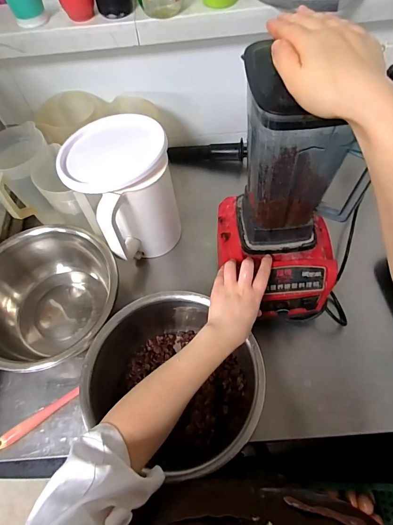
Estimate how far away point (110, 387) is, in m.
0.515
